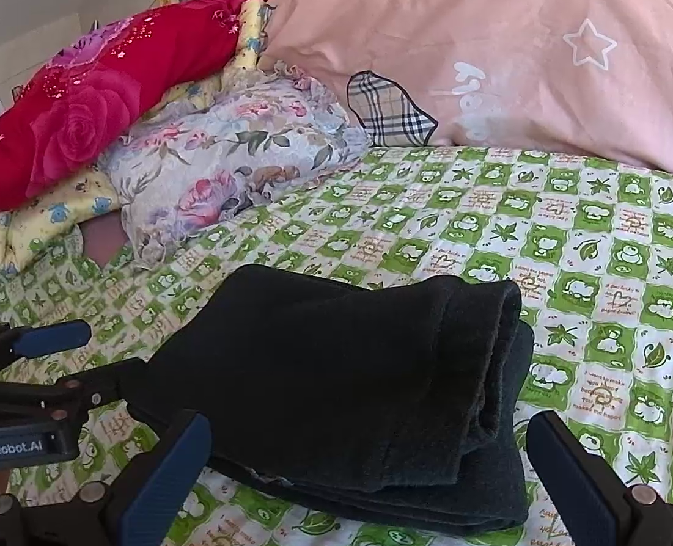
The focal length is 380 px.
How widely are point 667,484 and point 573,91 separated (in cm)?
39.6

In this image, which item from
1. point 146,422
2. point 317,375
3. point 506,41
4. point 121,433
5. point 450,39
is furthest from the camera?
point 450,39

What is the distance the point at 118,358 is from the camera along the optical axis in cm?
34.7

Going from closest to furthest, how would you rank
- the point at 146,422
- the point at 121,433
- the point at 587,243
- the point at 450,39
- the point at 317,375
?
the point at 317,375, the point at 146,422, the point at 121,433, the point at 587,243, the point at 450,39

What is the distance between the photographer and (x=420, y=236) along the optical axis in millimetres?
367

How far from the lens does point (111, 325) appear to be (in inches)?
15.62

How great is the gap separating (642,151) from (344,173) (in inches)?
16.01

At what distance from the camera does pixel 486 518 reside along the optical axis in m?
0.13

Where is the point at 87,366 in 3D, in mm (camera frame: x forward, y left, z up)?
(346, 284, -98)

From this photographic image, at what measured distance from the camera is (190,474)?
0.09 metres

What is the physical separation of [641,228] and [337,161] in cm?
44.7

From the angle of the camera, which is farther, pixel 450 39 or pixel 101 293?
pixel 101 293

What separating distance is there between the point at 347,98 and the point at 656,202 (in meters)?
0.49

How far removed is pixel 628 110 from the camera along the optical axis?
0.29m

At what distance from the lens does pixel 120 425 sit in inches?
10.49

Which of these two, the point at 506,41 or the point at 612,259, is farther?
the point at 506,41

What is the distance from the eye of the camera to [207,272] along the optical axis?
45.1 centimetres

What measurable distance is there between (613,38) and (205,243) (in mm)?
574

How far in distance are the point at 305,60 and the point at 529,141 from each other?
1.328 feet

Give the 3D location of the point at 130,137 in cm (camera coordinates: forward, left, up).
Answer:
(53.3, 34.7, 23.2)

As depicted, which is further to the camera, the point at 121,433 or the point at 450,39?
the point at 450,39

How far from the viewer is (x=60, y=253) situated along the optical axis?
513mm

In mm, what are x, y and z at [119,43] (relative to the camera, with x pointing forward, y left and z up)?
(472, 376, 398)
